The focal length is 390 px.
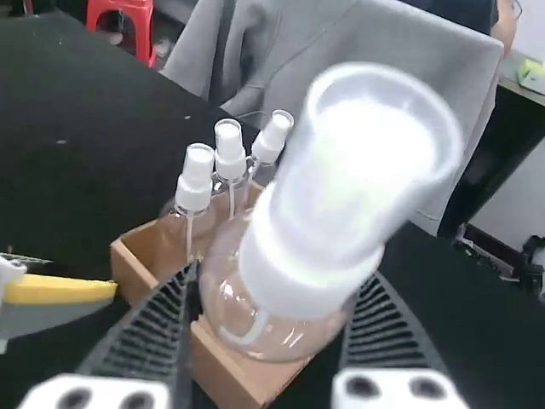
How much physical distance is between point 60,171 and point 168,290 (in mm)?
308

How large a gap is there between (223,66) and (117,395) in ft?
2.242

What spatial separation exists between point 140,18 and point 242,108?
857mm

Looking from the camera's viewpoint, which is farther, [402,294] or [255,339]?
[402,294]

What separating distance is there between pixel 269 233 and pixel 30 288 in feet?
0.397

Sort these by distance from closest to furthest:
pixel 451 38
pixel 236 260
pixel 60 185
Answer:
pixel 236 260, pixel 60 185, pixel 451 38

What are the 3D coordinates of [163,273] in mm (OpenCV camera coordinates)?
(-80, 57, 300)

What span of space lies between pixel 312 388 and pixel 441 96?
51.5 cm

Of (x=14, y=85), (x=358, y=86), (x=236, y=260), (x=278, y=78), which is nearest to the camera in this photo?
(x=358, y=86)

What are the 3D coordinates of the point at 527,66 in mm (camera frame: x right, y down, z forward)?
(844, -435, 1254)

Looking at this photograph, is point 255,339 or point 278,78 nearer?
point 255,339

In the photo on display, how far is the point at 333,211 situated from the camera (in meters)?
0.070

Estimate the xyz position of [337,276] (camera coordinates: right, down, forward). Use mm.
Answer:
(15, 16, 82)

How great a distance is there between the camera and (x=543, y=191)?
140.5 centimetres

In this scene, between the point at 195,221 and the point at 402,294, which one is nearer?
the point at 195,221

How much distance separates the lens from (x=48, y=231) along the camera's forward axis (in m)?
0.313

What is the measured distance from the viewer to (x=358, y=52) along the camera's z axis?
0.618 meters

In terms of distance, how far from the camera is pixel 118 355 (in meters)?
0.083

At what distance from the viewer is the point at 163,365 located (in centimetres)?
8.4

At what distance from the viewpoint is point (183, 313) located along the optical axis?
0.098m

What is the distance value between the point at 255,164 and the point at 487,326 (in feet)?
0.900

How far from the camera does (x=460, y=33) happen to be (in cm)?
56.8

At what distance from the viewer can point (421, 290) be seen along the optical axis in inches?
15.07
